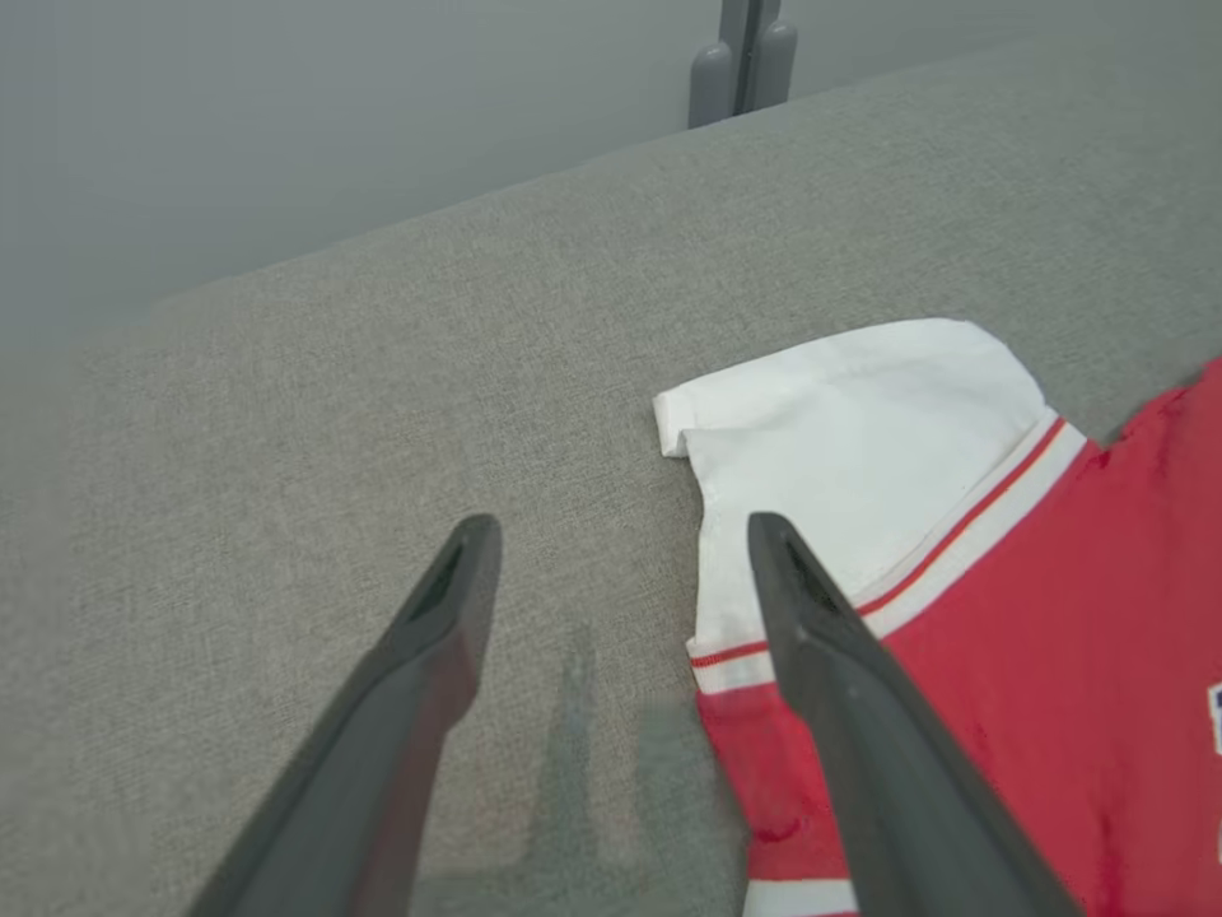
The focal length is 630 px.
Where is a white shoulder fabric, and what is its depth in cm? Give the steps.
Pixel: (845, 434)
Endpoints: (808, 342), (883, 575)
Size in the image = √((883 - 808)² + (575 - 342)²) = 245 px
Physical size ≈ 8.8 cm
Distance = focal length × physical size / size in the image = 630 × 8.8 / 245 = 22.6 cm
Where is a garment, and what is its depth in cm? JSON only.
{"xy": [1156, 606], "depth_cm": 19.4}
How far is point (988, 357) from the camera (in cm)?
23.3
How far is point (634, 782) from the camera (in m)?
0.184
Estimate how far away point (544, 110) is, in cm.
53.9
